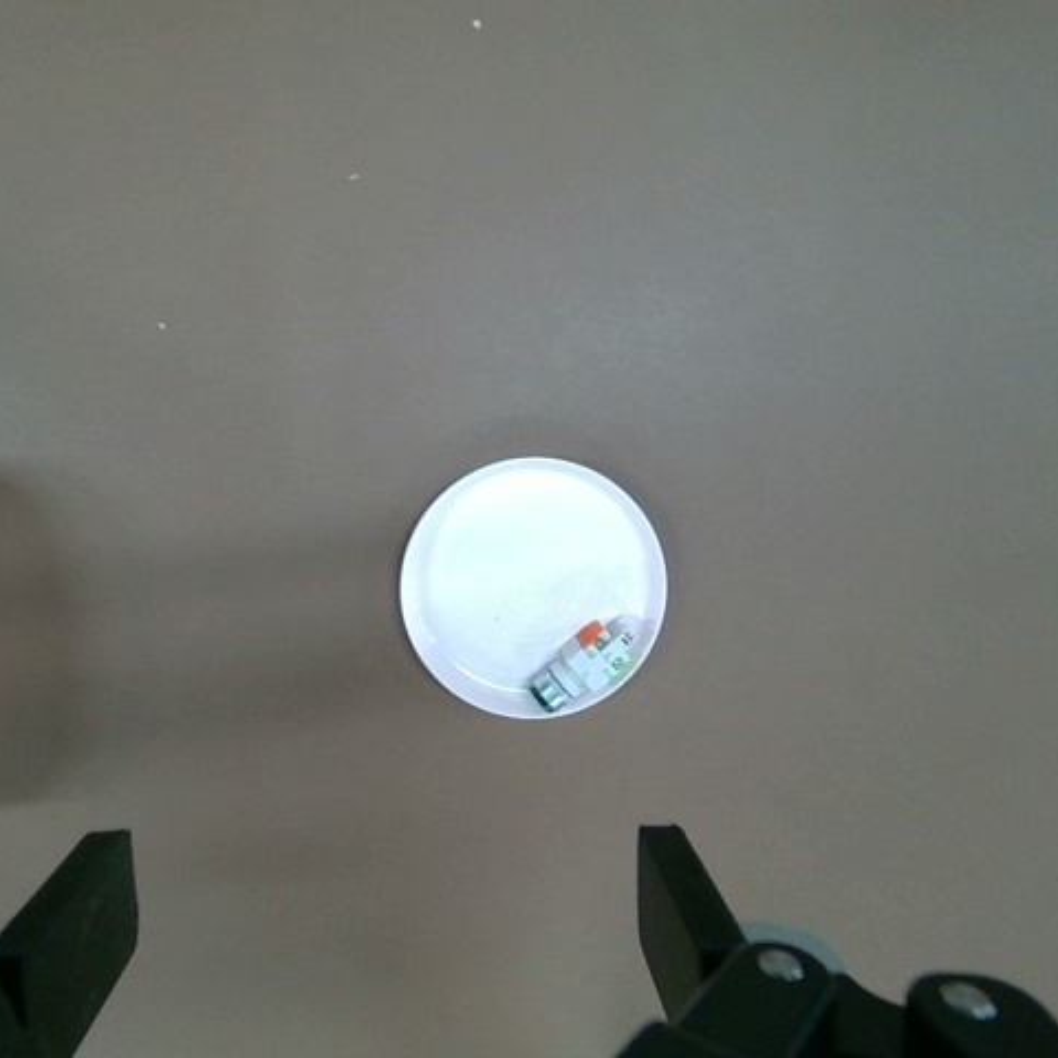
the plate at (534, 549)_width: 7.4 inches
